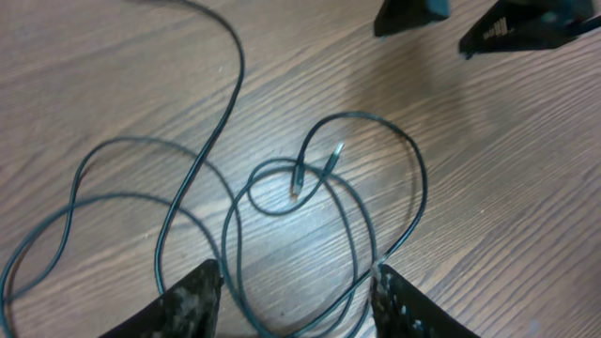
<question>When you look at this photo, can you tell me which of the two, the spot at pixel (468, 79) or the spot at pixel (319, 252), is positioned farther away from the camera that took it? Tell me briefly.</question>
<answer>That would be the spot at pixel (468, 79).</answer>
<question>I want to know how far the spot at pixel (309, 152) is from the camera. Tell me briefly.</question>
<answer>Approximately 32.6 cm.</answer>
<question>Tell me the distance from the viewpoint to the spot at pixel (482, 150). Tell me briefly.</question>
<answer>The camera is 34.8 cm from the spot at pixel (482, 150).</answer>
